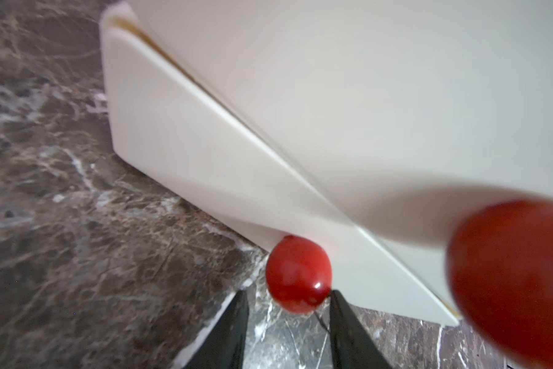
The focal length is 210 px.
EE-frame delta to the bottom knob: 0.2 inches to the right, 0.7 inches up, 0.0 inches back
